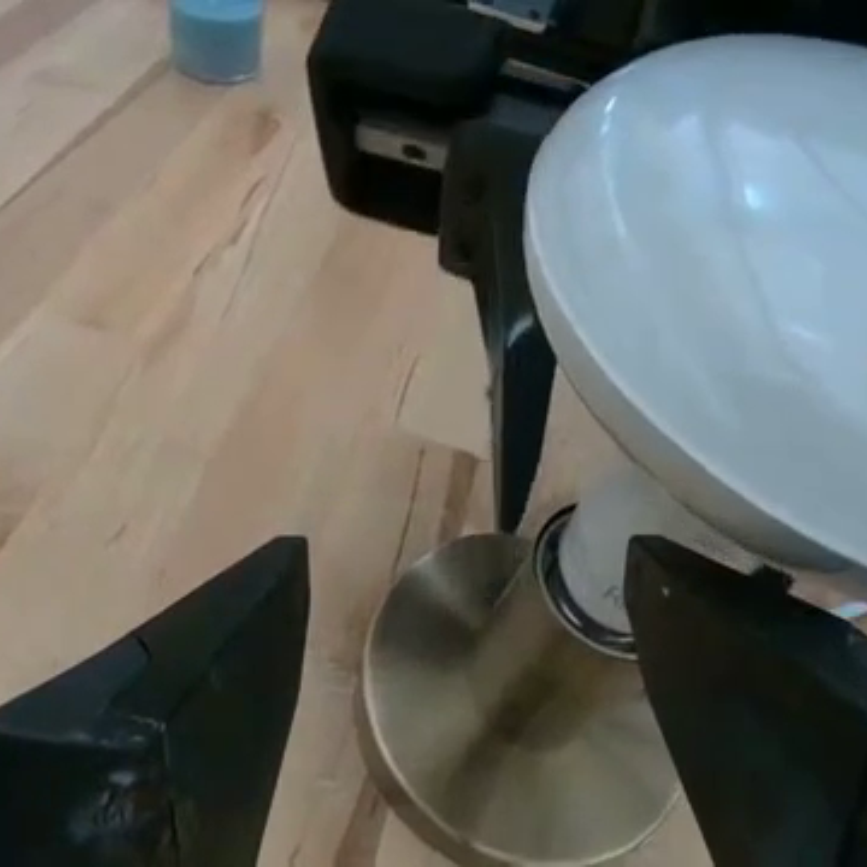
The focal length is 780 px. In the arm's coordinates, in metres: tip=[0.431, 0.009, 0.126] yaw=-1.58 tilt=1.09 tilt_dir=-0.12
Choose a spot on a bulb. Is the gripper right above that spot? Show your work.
Bulb: at (856, 314)
Spot straight below the gripper: (476, 577)
Gap right in the image ≈ 0.026 m
Gap up in the image ≈ 0.003 m
Image right, in the arm's axes = (cos(yaw), sin(yaw)) = (cos(-1.58), sin(-1.58)) = (-0.009, -1.000)
Image up, in the arm's axes = (-sin(yaw), cos(yaw)) = (1.000, -0.009)
Move = gap right × image right + gap up × image up = 0.026 × (-0.009, -1.000) + 0.003 × (1.000, -0.009) = (0.003, -0.026) m
New position = tip + move = (0.431, 0.009) + (0.003, -0.026) = (0.434, -0.017) m
Length of the move = √(0.003² + (-0.026)²) = 0.026 m
Lined up (within 0.02 m)? 0.026 ≥ 0.02, so no
